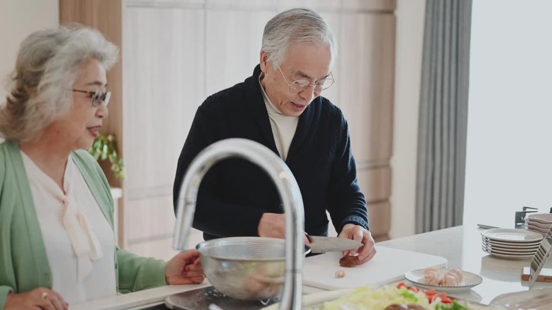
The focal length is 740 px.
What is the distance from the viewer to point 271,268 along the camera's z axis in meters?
1.70

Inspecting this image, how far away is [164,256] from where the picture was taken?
14.1 ft

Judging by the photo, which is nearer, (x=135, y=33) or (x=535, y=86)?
(x=135, y=33)

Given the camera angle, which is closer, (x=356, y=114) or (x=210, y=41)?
(x=210, y=41)

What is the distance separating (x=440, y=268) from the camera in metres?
2.25

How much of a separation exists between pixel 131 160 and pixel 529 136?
8.47 ft

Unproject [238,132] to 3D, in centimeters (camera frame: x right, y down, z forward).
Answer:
(-12, -7, 244)

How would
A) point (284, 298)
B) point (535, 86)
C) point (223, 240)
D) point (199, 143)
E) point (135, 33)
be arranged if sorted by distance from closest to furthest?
1. point (284, 298)
2. point (223, 240)
3. point (199, 143)
4. point (135, 33)
5. point (535, 86)

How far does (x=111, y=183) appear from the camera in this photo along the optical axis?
4105 millimetres

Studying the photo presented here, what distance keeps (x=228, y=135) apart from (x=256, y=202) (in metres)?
0.24

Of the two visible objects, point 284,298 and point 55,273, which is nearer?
point 284,298

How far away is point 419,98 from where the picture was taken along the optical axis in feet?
17.7

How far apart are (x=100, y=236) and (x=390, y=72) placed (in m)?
3.86

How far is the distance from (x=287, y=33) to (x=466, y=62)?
3113 mm

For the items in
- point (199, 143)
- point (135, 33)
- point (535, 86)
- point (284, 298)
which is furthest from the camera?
point (535, 86)

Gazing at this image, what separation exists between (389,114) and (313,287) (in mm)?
3683

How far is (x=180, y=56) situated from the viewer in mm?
4244

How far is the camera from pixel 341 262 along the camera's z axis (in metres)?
2.20

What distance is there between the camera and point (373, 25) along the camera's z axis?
5.36 metres

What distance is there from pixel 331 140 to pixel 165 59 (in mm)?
1880

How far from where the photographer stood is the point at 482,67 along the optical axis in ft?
16.7

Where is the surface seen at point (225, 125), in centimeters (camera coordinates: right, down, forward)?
(-17, -10, 244)

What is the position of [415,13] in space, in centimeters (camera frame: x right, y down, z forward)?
(101, -103, 537)
